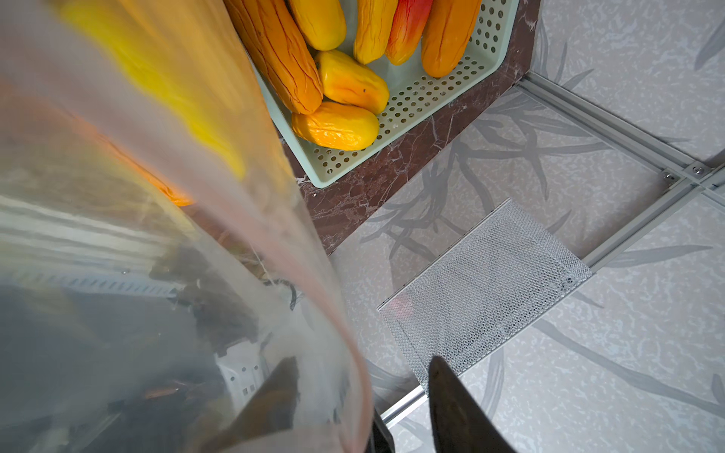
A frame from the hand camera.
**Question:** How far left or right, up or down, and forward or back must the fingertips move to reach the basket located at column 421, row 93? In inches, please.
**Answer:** right: 3.7, then up: 3.2, then forward: 14.9

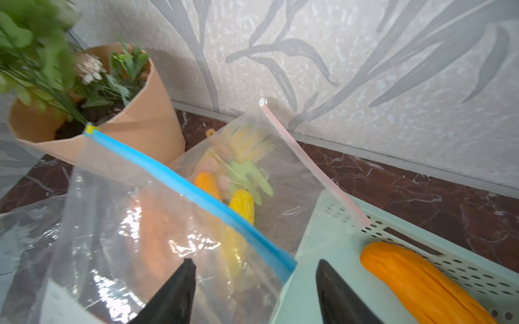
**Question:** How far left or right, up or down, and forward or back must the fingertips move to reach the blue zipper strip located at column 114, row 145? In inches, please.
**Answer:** left: 5.5, then up: 0.9, then forward: 4.1

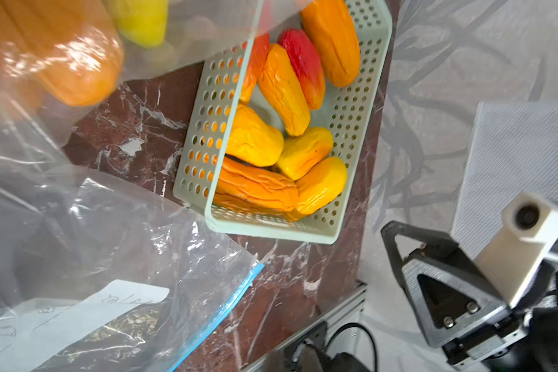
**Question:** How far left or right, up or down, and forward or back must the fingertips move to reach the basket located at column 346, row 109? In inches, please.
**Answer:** right: 3.6, then up: 0.6, then forward: 16.4

